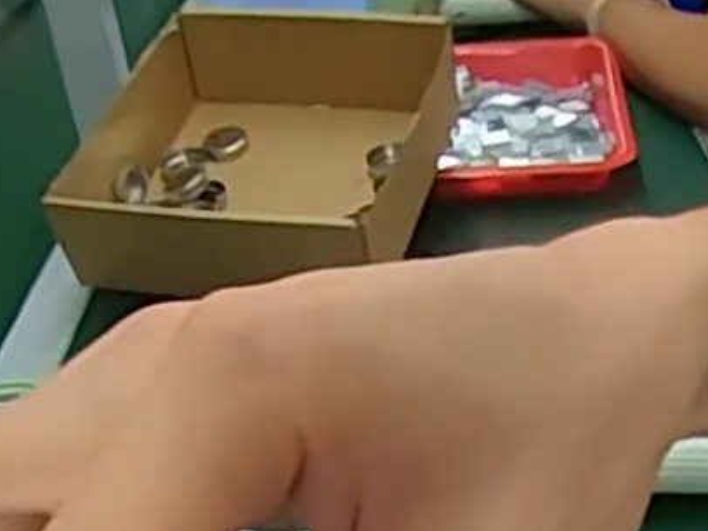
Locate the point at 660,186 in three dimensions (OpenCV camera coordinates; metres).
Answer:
(0.229, -0.059, 0.899)

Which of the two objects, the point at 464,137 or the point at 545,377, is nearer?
the point at 545,377

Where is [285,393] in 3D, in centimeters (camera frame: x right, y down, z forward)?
(-0.9, 1.6, 15.0)

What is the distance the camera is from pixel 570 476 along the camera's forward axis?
0.569 ft

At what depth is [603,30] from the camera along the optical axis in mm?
925

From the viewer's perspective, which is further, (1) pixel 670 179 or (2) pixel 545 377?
(1) pixel 670 179

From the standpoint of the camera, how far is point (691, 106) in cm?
85.3

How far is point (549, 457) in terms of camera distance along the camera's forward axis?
17.2cm

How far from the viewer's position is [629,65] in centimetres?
90.4

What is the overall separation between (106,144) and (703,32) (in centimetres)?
41.8

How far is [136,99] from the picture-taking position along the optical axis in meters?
0.771

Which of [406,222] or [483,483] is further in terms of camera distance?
[406,222]

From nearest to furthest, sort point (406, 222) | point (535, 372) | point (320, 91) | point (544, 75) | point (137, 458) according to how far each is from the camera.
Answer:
1. point (137, 458)
2. point (535, 372)
3. point (406, 222)
4. point (320, 91)
5. point (544, 75)

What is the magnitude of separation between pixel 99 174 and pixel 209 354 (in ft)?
1.985

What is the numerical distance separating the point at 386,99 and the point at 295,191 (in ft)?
0.289

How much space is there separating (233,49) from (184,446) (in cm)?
68.0

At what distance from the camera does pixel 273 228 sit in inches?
25.29

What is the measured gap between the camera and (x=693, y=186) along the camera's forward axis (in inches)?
35.78

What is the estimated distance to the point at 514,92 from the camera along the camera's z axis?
0.887 meters

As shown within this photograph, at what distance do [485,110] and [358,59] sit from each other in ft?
0.383

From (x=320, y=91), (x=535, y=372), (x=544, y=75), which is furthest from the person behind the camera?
(x=544, y=75)

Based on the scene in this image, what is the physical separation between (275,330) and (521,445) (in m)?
0.041

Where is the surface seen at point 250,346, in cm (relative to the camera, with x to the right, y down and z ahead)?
(-1.3, 1.0, 15.3)
